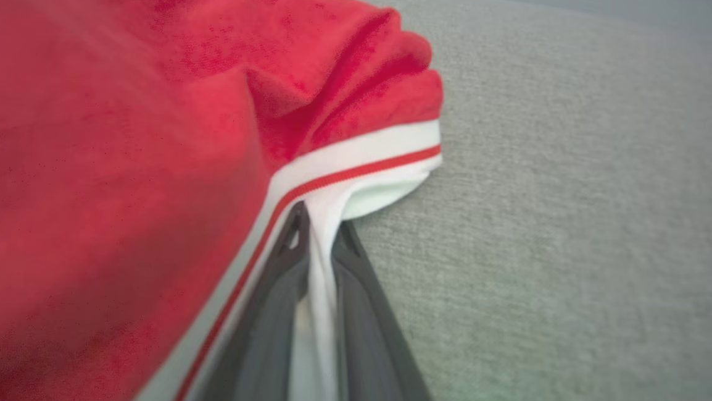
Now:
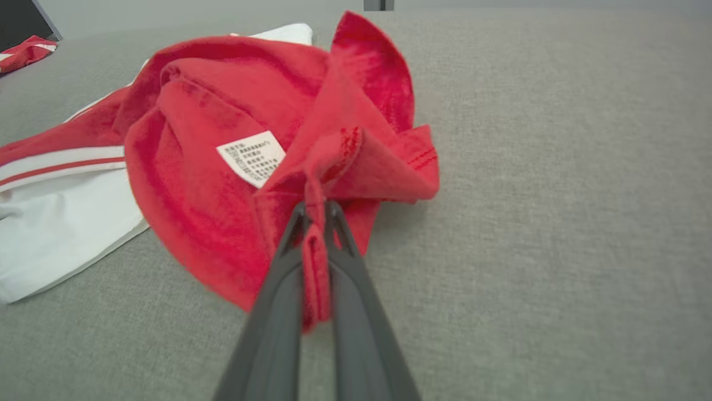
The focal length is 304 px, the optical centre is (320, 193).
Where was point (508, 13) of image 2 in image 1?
[617, 34]
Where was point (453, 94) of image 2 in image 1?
[590, 315]
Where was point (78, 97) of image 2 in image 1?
out of view
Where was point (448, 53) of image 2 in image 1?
[546, 140]
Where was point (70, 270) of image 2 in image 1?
out of view
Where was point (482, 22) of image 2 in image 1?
[584, 52]
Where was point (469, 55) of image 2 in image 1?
[590, 154]
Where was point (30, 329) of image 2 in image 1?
out of view
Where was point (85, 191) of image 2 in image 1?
out of view
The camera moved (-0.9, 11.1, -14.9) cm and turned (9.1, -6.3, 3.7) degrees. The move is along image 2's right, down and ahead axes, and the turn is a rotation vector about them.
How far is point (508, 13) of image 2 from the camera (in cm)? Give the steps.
Same point in image 1: (617, 34)
Lens distortion: too large to triangulate
Estimated depth ~ 31.4 cm
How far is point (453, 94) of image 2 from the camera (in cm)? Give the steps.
Same point in image 1: (590, 315)
Lens distortion: too large to triangulate
Estimated depth ~ 21.6 cm
